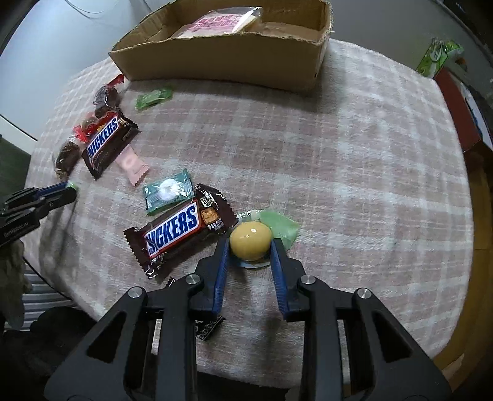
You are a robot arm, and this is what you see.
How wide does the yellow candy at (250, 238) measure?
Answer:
Approximately 26 millimetres.
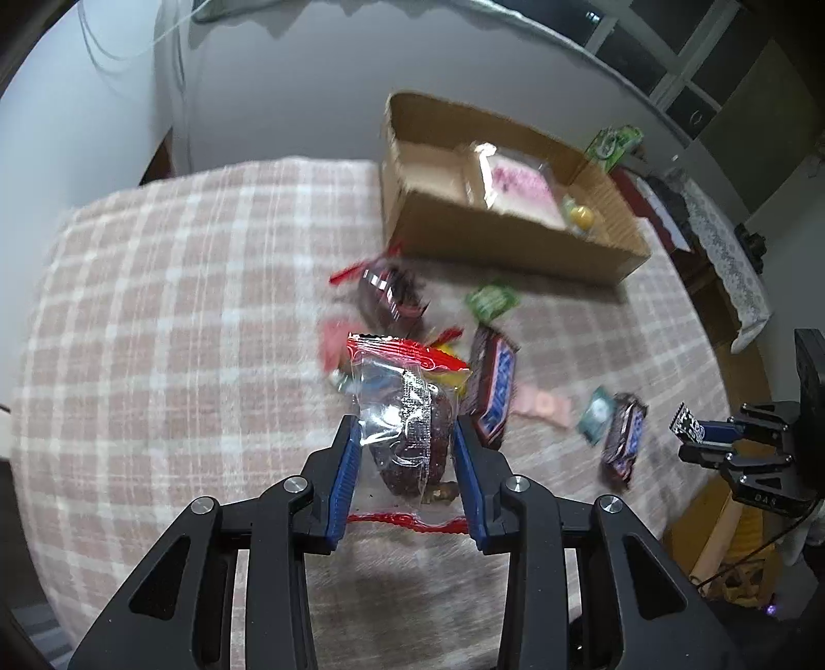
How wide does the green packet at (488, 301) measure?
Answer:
Approximately 25 millimetres.
